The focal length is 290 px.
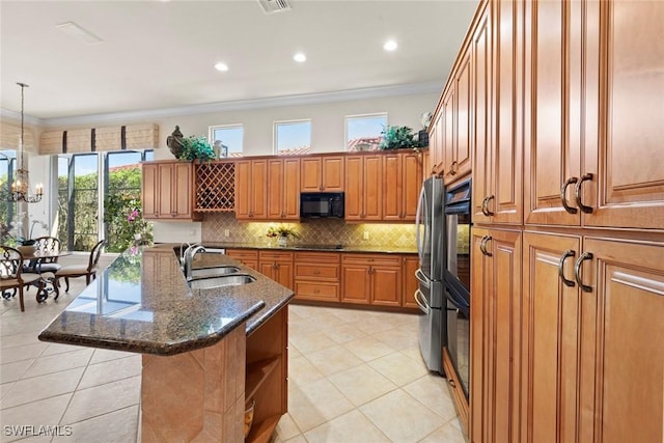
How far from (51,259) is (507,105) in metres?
7.19

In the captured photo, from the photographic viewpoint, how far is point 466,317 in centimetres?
171

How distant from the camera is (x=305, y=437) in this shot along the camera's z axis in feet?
5.66

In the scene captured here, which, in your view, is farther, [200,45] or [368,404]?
[200,45]

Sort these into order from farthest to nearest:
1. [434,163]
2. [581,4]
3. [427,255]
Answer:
[434,163] > [427,255] > [581,4]

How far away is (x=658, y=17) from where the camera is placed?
526 millimetres

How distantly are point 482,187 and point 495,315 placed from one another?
60 cm

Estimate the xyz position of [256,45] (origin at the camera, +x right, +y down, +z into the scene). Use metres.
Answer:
(-0.88, -2.06, 3.36)

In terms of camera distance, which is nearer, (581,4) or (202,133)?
(581,4)

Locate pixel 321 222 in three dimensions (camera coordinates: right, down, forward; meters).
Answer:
(-0.18, 0.02, 4.72)

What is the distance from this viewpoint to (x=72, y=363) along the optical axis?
8.43 feet

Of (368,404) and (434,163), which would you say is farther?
(434,163)

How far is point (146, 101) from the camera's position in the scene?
4.96 metres

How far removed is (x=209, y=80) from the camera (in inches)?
166

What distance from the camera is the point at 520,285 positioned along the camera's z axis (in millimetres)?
1048

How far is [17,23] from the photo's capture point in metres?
3.02

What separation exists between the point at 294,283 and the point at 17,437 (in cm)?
288

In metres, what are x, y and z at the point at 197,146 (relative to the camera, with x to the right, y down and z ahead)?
(-2.19, -1.22, 4.70)

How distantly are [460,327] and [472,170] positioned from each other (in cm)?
101

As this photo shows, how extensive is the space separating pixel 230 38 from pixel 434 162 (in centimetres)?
265

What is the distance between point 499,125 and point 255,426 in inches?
75.1

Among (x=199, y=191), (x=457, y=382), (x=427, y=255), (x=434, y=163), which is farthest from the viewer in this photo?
(x=199, y=191)

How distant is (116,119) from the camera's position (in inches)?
221
